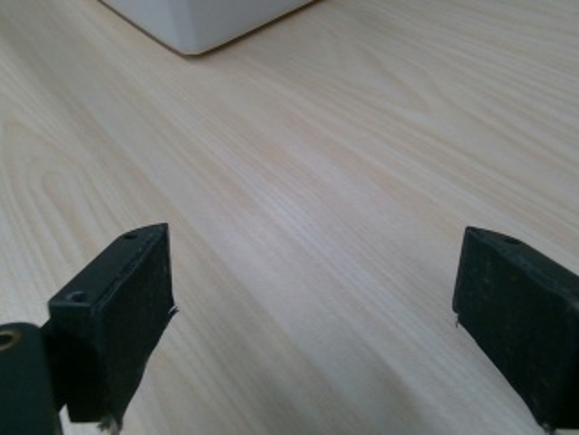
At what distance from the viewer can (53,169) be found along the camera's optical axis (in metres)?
0.19

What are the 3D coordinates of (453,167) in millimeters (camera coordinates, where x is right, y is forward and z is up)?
(75, 182, 23)

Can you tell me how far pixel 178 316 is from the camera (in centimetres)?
14.1

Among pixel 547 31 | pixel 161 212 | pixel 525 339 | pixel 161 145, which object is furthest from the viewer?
pixel 547 31

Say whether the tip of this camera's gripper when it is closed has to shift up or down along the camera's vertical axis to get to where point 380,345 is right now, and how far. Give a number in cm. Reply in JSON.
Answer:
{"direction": "down", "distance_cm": 3.7}

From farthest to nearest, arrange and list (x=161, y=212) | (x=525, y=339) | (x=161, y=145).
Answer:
1. (x=161, y=145)
2. (x=161, y=212)
3. (x=525, y=339)

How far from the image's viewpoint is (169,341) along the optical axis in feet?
0.44

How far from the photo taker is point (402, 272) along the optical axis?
5.93 inches

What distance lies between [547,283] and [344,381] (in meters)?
0.07

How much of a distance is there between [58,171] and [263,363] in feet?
0.45

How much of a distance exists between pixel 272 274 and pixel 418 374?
2.38 inches

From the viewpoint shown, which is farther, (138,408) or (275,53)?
(275,53)

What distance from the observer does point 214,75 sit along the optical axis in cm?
22.8

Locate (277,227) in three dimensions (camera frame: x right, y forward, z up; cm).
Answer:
(-0.5, 16.4, -0.4)

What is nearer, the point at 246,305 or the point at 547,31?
the point at 246,305

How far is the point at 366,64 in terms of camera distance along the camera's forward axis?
23.1cm

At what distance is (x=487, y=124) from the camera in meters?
0.20

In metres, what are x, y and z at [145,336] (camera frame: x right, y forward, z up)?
(-0.030, 0.080, -0.024)

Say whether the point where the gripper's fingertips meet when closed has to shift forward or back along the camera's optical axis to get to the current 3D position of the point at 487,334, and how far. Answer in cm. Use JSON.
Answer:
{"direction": "back", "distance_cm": 2.6}

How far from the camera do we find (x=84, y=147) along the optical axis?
0.637 ft

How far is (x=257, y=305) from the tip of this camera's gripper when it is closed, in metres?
0.04

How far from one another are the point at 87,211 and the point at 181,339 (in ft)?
0.26

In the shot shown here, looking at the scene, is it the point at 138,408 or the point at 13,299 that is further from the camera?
the point at 13,299

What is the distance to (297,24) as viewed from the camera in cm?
25.9

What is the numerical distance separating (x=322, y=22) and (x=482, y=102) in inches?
4.56

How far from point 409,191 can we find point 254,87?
4.13 inches

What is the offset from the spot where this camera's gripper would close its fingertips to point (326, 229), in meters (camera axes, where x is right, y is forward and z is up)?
(0.011, 0.050, 0.002)
